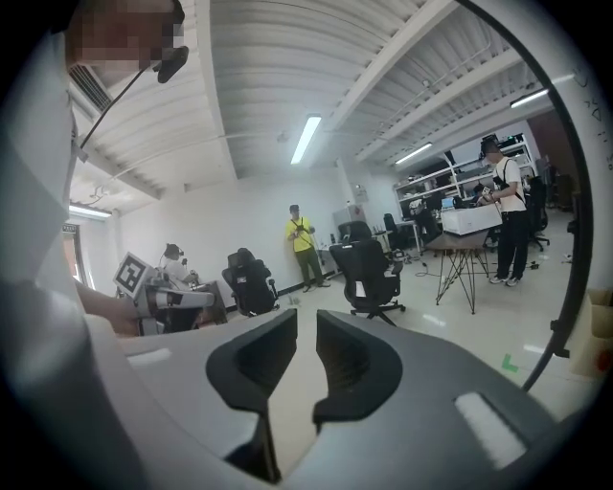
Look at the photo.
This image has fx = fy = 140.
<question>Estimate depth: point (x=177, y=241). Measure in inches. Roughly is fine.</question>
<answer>About 93 inches</answer>
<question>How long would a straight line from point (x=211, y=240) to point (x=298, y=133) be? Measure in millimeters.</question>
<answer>About 2614 millimeters</answer>
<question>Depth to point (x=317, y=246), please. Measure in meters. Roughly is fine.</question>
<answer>About 3.29 meters</answer>
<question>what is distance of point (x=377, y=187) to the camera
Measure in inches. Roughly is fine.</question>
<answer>About 151 inches</answer>
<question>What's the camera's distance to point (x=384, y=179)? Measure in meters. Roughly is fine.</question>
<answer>About 3.98 meters</answer>
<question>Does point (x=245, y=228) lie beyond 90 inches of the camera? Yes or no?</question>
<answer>Yes</answer>
